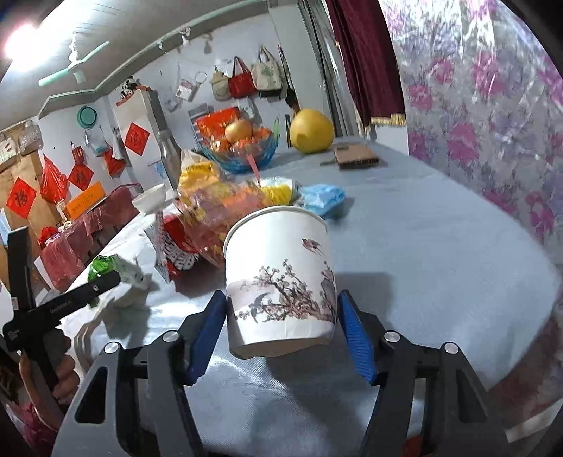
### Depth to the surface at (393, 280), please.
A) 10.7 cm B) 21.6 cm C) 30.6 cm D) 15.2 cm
D

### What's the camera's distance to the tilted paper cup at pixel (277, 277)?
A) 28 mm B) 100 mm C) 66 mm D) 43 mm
B

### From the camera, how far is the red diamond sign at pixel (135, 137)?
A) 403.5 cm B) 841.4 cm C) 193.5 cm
C

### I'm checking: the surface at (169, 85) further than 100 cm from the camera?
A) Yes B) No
A

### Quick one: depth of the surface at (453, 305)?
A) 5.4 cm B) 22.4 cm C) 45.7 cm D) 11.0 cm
D

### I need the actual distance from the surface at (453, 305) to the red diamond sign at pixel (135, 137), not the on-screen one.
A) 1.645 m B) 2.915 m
B

